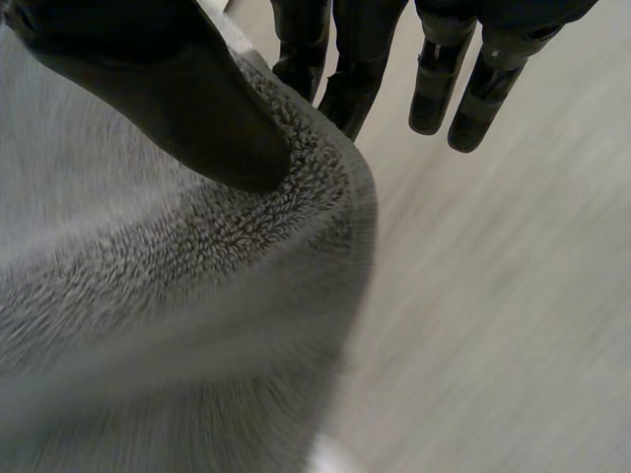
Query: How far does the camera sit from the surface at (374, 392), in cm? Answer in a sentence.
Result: The camera is separated from the surface at (374, 392) by 60 centimeters.
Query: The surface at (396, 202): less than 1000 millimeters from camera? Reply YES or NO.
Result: YES
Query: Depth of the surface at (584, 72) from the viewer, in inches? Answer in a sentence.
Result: The surface at (584, 72) has a depth from the camera of 21 inches.
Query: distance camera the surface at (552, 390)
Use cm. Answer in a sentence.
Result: Along the camera's viewing axis, the surface at (552, 390) is 49 centimeters out.
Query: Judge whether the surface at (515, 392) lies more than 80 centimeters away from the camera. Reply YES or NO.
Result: NO
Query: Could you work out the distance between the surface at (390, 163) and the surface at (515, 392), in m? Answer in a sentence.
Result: The vector from the surface at (390, 163) to the surface at (515, 392) has a length of 0.38 meters.
